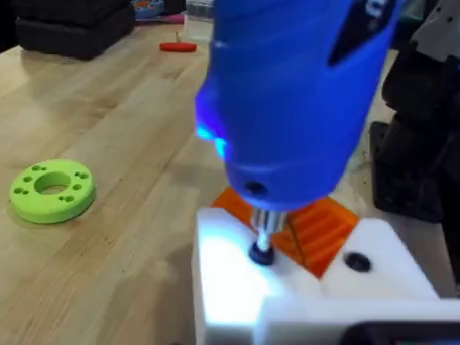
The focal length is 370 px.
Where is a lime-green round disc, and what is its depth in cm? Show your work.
Location: (46, 207)
Edge pixels: (12, 205), (92, 178)
Apparent span = √((92 − 12)² + (205 − 178)²) = 84 px
True span ≈ 8.5 cm
Depth = focal length × true span ÷ apparent span = 370 × 8.5 ÷ 84 = 37.4 cm
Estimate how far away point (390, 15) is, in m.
0.102
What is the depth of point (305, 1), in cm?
9.6
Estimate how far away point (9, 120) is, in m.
0.541
